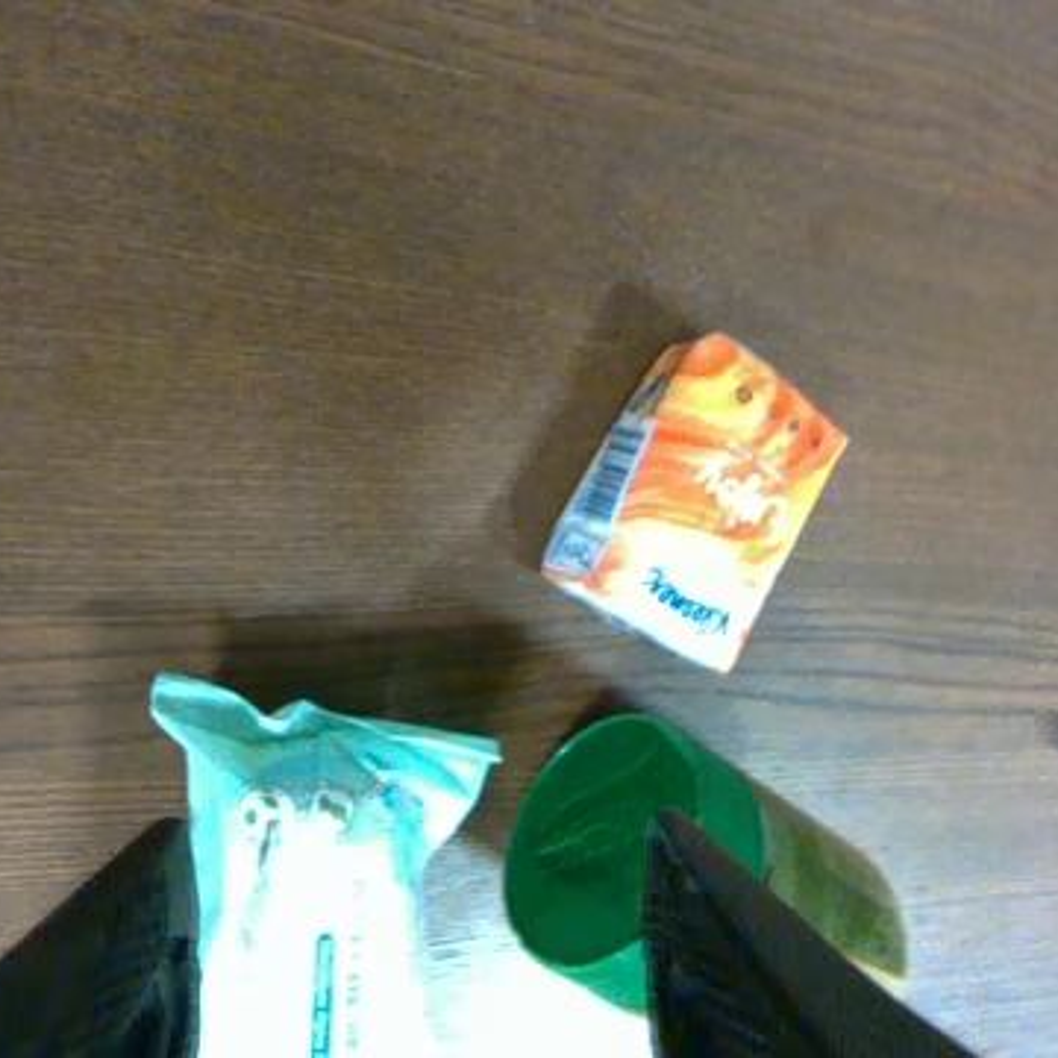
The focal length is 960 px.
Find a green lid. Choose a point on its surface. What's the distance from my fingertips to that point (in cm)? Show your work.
Where the fingertips would meet: pixel (415, 869), depth ~ 9.5 cm
Green lid: pixel (630, 768), depth ~ 23.8 cm
Forward = object depth - fingertip depth = 23.8 - 9.5 = 14.3 cm
Right of the fingertips ~ 5.2 cm
Down from the fingertips ~ 2.5 cm
Total distance = sqrt(forward**2 + right**2 + down**2) = sqrt(14.3**2 + 5.2**2 + 2.5**2) = 15.4 cm
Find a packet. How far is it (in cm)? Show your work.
Location: (712, 459)
Edges: (629, 625), (763, 363)
Size in pixels = sqrt((763 - 629)**2 + (625 - 363)**2) = 294 px
Physical size ~ 7.7 cm
Distance = focal length * physical size / size in pixels = 960 * 7.7 / 294 = 25.1 cm
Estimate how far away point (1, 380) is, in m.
0.207
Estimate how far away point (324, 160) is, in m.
0.225
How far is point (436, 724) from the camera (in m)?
0.253
